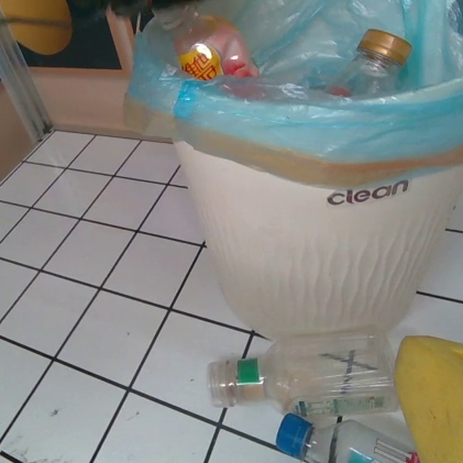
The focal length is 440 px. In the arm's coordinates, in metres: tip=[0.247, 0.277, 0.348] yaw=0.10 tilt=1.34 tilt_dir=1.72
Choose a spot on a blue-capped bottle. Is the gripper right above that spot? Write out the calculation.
Blue-capped bottle: pixel (348, 441)
Where the gripper would land: below the picture
Offset right in the picture ≈ 0.074 m
Offset up in the picture ≈ 0.099 m
Picture right, in the arm's axes = (cos(yaw), sin(yaw)) = (cos(0.10), sin(0.10)) = (0.995, 0.100)
Picture up, in the arm's axes = (-sin(yaw), cos(yaw)) = (-0.100, 0.995)
Move = offset right · picture right + offset up · picture up = 0.074 · (0.995, 0.100) + 0.099 · (-0.100, 0.995) = (0.064, 0.106) m
Target = tip + move = (0.247, 0.277) + (0.064, 0.106) = (0.311, 0.383) m
Length of the move = √(0.064² + 0.106²) = 0.124 m
Lined up (within 0.02 m)? 0.124 ≥ 0.02, so no
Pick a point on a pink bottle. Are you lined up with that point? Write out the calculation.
Pink bottle: pixel (210, 50)
Where the gripper would land: below the picture
Offset right in the picture ≈ 0.013 m
Offset up in the picture ≈ 0.289 m
Picture right, in the arm's axes = (cos(yaw), sin(yaw)) = (cos(0.10), sin(0.10)) = (0.995, 0.100)
Picture up, in the arm's axes = (-sin(yaw), cos(yaw)) = (-0.100, 0.995)
Move = offset right · picture right + offset up · picture up = 0.013 · (0.995, 0.100) + 0.289 · (-0.100, 0.995) = (-0.016, 0.289) m
Target = tip + move = (0.247, 0.277) + (-0.016, 0.289) = (0.231, 0.566) m
Length of the move = √((-0.016)² + 0.289²) = 0.289 m
Lined up (within 0.02 m)? 0.289 ≥ 0.02, so no
